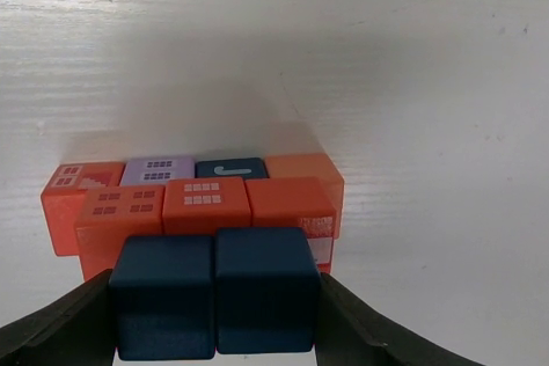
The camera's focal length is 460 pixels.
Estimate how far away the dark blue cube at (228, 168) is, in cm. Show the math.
True size ≈ 3.0 cm
Endpoints: (196, 168), (265, 168)
Size in pixels = 265 - 196 = 69 px
Distance from the camera = focal length * true size / size in pixels = 460 * 3.0 / 69 = 20.0 cm
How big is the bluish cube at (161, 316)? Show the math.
True size ≈ 3.9 cm
Endpoints: (160, 237), (163, 360)
Size in pixels = sqrt((163 - 160)^2 + (360 - 237)^2) = 123 px
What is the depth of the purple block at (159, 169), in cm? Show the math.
True size ≈ 2.9 cm
Endpoints: (124, 172), (194, 168)
Size in pixels = sqrt((194 - 124)^2 + (172 - 168)^2) = 70 px
Distance from the camera = focal length * true size / size in pixels = 460 * 2.9 / 70 = 19.1 cm
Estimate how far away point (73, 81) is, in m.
0.183
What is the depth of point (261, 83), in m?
0.190
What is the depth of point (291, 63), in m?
0.186
